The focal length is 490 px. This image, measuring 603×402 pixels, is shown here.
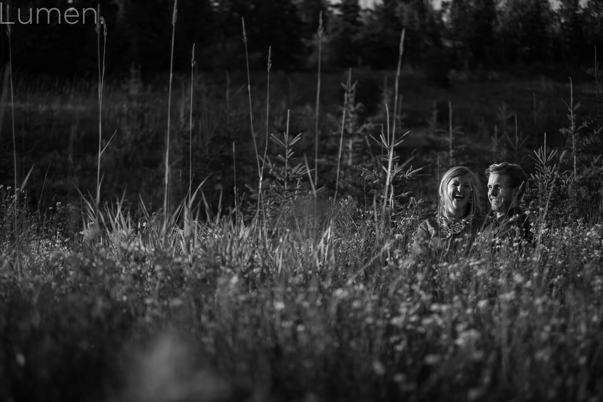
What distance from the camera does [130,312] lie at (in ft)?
7.54

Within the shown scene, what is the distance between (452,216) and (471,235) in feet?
0.93

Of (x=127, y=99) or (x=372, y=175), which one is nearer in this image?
(x=372, y=175)

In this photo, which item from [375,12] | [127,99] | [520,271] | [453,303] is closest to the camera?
[453,303]

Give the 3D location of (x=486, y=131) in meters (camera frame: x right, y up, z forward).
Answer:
(8.21, 3.07, 21.92)

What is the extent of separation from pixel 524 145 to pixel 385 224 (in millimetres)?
13465

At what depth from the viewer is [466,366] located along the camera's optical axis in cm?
187

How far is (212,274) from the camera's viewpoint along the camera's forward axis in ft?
8.19

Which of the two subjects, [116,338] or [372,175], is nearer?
[116,338]

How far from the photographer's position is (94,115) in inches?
725

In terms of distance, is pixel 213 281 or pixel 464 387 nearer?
pixel 464 387

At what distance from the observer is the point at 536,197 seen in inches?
237

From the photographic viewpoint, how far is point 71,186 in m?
11.9

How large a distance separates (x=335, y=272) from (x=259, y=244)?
2.07ft

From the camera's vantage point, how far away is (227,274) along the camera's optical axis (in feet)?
8.45

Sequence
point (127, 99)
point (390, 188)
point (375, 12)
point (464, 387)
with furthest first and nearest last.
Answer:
point (375, 12)
point (127, 99)
point (390, 188)
point (464, 387)

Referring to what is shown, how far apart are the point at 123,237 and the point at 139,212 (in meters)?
1.92

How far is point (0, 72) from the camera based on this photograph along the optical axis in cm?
1516

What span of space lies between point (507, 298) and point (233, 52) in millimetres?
27927

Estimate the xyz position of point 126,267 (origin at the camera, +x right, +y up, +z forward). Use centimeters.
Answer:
(-101, -38, 284)

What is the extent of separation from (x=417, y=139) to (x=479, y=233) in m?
17.9

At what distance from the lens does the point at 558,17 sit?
8352 millimetres

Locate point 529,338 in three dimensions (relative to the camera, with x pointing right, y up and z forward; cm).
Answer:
(92, -56, 199)
